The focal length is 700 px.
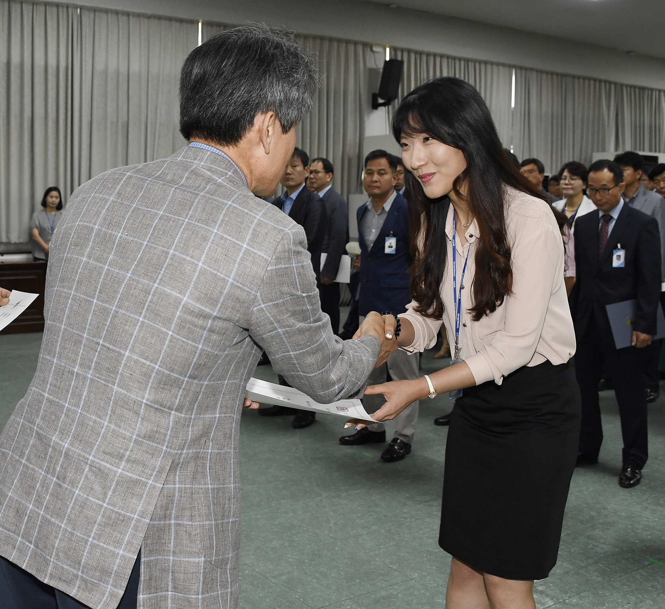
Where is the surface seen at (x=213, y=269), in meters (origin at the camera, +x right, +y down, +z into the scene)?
(-0.17, -0.05, 1.00)

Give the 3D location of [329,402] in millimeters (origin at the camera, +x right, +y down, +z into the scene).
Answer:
(-6, 169, 1215)

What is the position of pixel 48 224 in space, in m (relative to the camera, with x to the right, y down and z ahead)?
(-3.36, -0.95, 8.29)

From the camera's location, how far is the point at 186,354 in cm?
100

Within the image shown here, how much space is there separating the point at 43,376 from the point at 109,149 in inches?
327

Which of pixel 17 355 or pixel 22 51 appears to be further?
pixel 22 51

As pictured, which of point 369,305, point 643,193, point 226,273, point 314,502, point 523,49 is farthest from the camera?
point 523,49

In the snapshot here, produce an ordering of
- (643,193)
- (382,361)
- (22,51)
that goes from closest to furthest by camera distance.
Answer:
(382,361), (643,193), (22,51)

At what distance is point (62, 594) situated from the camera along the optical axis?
105 centimetres

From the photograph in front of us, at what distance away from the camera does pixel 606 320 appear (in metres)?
3.60

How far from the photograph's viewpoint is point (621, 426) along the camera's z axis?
3547 millimetres

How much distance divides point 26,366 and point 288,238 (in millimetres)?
5595

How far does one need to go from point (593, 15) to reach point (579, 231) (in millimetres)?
8204

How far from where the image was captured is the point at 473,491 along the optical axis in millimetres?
1717

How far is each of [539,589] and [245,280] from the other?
196 cm

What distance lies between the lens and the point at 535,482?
5.32 ft

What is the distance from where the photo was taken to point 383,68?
409 inches

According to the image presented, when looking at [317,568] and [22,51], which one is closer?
[317,568]

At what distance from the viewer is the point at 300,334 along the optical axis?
1087 millimetres

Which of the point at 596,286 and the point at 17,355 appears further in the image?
the point at 17,355

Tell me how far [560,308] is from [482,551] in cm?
61

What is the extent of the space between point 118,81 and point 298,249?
337 inches

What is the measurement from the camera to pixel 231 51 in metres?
1.11
